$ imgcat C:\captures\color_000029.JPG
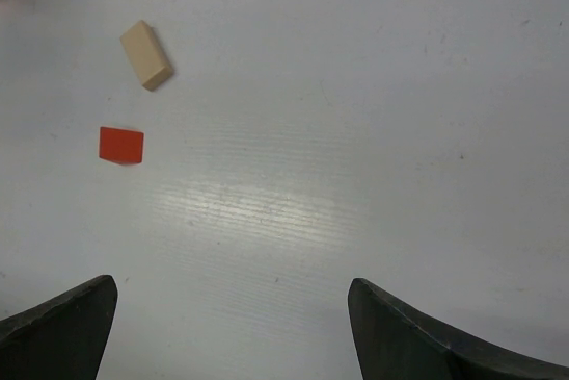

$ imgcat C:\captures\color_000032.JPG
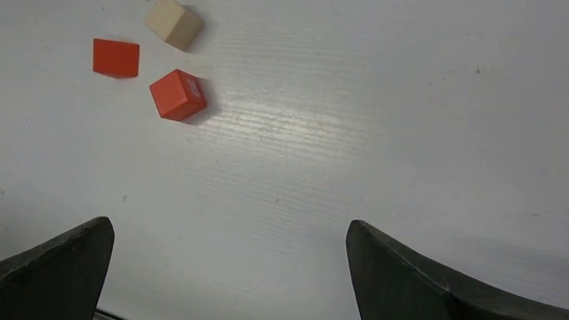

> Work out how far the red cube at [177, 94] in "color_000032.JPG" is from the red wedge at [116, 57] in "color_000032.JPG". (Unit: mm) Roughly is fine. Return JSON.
{"answer_mm": 85}
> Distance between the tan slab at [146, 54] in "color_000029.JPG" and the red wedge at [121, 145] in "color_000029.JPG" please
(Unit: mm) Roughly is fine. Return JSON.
{"answer_mm": 85}
